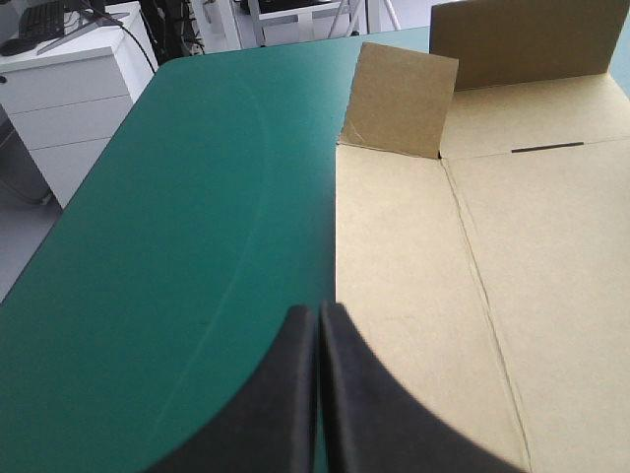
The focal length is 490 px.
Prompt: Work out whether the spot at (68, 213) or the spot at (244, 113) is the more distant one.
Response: spot at (244, 113)

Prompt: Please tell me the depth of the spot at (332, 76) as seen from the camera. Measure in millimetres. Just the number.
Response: 635

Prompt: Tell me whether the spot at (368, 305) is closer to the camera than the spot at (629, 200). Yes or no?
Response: Yes.

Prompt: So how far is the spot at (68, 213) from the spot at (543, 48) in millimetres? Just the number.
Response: 486

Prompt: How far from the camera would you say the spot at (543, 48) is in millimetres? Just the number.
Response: 473

